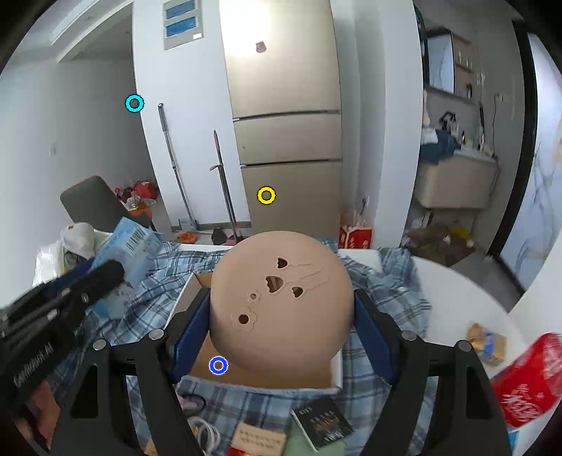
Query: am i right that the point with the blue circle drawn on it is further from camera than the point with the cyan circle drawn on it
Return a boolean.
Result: False
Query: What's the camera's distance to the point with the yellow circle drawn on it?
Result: Roughly 1147 millimeters.
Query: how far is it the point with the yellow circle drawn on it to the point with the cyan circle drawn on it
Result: Roughly 3075 millimeters.
